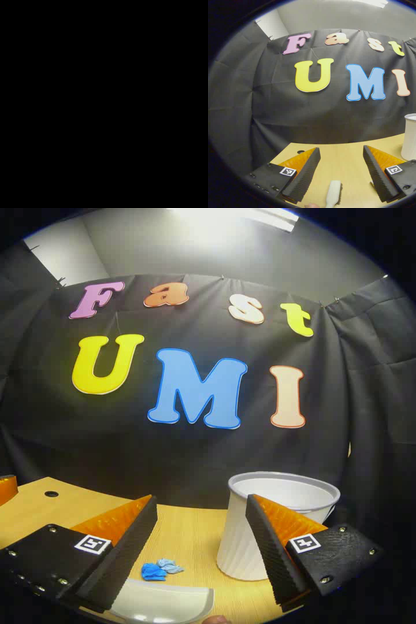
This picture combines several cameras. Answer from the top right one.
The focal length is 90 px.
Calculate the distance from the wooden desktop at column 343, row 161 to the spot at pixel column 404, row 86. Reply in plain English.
Straight line: 0.904 metres.
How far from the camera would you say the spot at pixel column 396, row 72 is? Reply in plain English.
0.550 metres, roughly.
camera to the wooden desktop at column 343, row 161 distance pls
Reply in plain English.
The depth is 0.400 metres.
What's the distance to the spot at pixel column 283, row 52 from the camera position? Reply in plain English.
The depth is 0.856 metres.
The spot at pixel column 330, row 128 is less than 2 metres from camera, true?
Yes
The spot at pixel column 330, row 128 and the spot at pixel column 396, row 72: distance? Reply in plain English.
Roughly 0.870 metres in a straight line.
